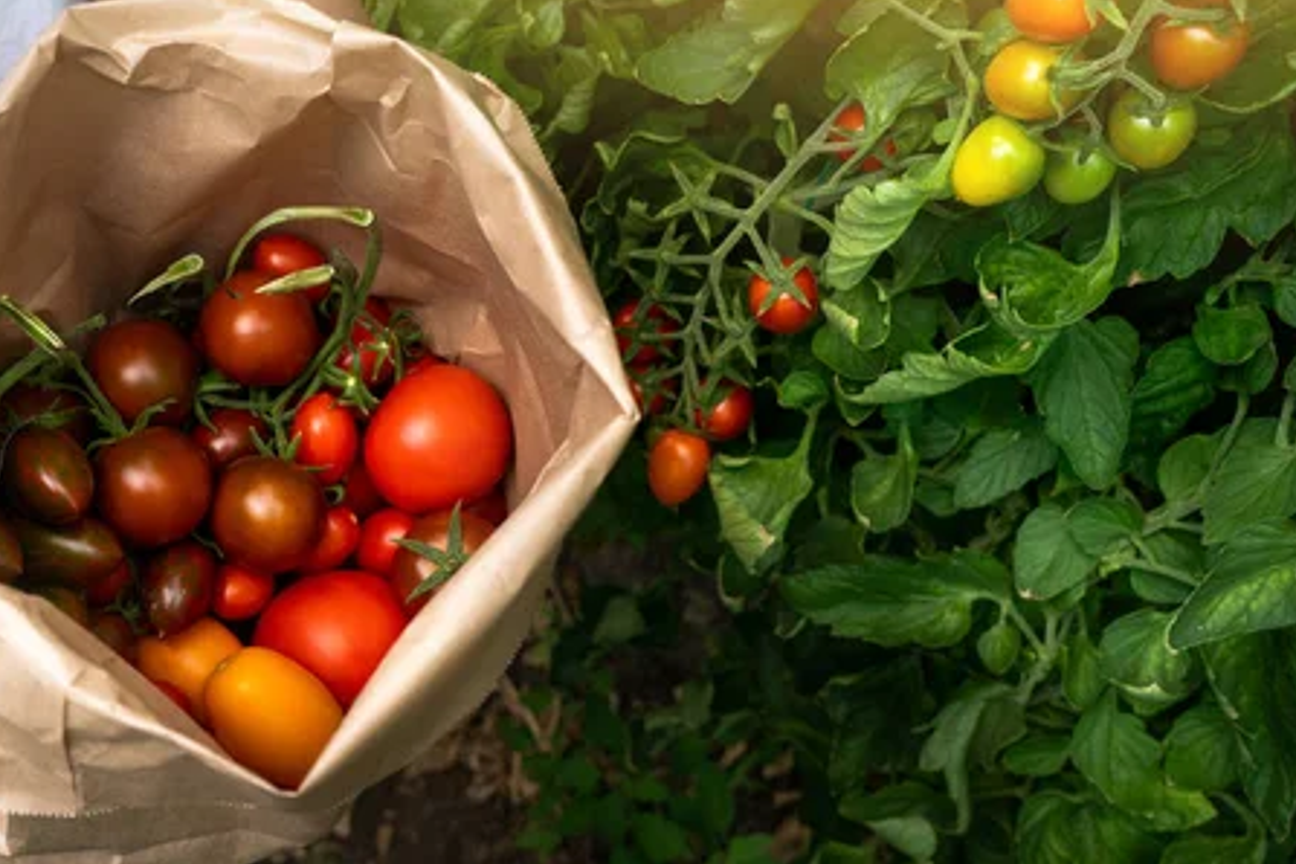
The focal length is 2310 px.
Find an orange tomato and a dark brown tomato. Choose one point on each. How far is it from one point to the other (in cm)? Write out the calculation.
Orange tomato: at (271, 714), depth ≈ 90.2 cm
Dark brown tomato: at (152, 485), depth ≈ 95.4 cm
Gap across the image ≈ 10.4 cm
Depth gap = 95.4 − 90.2 = 5.2 cm
Distance = √(gap across the image² + depth gap²) = √(10.4² + 5.2²) = 11.6 cm
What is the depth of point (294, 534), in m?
0.96
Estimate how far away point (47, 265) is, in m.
0.96
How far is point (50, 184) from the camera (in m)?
0.93
